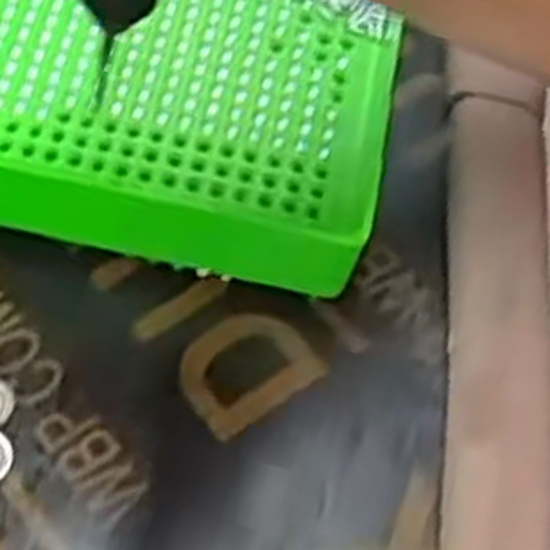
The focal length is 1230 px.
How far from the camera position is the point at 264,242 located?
0.322m

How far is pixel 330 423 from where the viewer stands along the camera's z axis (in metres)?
0.333

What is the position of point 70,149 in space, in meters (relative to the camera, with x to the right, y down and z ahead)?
(-0.053, -0.033, 0.316)

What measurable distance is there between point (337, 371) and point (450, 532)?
51 millimetres

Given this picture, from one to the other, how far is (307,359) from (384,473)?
3.6 cm

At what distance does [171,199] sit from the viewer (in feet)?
1.041

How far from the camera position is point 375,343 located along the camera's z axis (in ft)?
1.136

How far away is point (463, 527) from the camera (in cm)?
31.8

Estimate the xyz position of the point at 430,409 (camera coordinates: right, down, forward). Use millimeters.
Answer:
(41, 36, 339)

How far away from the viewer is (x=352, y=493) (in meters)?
0.325

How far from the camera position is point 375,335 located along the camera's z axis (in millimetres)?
347

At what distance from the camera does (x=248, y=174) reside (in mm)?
320

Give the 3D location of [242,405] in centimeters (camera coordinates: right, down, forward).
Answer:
(-0.9, 3.5, 33.6)

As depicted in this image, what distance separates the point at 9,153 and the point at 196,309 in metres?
0.068

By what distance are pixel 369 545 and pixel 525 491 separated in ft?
0.137

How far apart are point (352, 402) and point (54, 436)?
80mm

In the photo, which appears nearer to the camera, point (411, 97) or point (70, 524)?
point (70, 524)

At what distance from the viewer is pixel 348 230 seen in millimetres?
318

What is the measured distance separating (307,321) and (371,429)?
0.034 m
